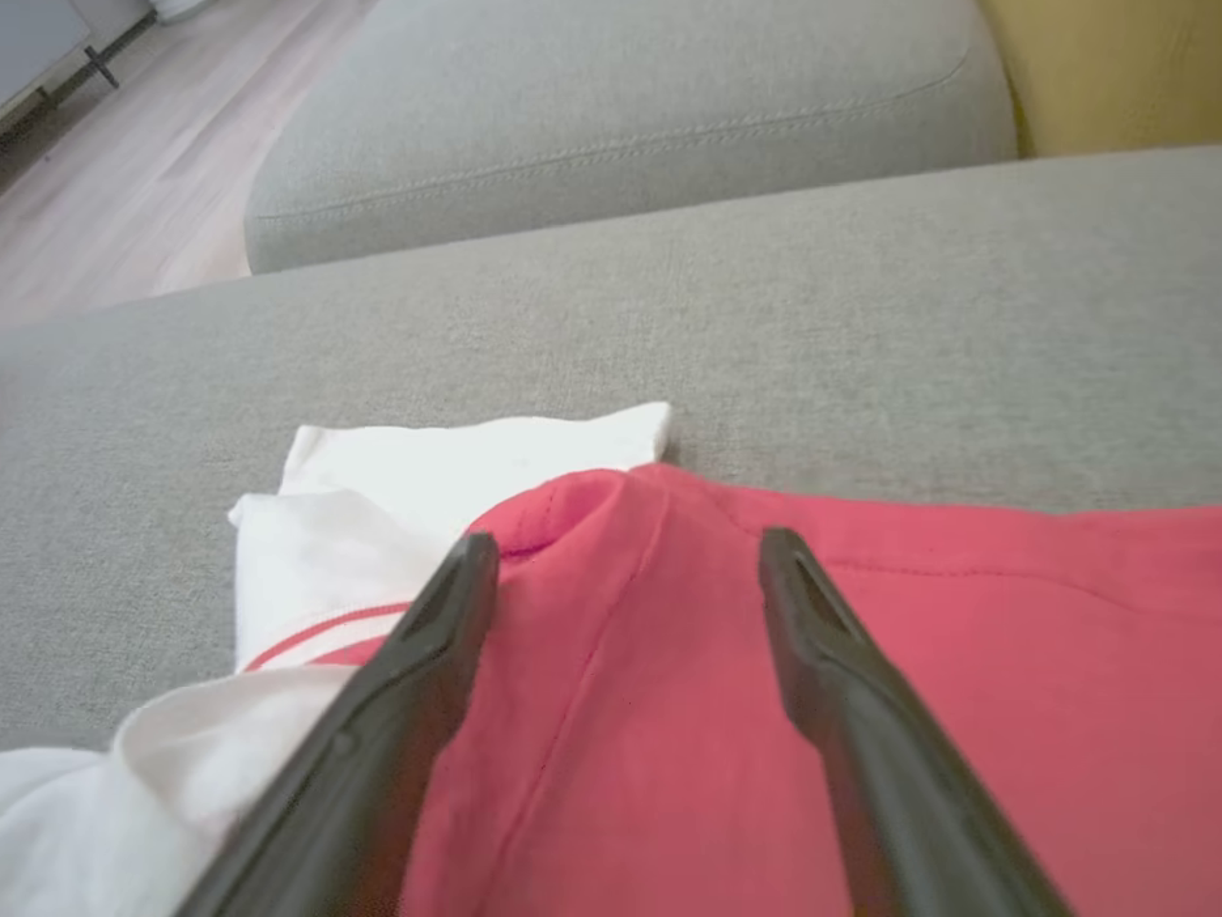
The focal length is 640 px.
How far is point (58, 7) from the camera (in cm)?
193.9
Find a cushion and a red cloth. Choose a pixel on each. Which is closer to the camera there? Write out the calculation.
Cushion: at (538, 101), depth: about 41.8 cm
Red cloth: at (1176, 666), depth: about 11.9 cm
Depths: 11.9 < 41.8
Closer: red cloth
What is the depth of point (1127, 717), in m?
0.116
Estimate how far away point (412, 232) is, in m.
0.446
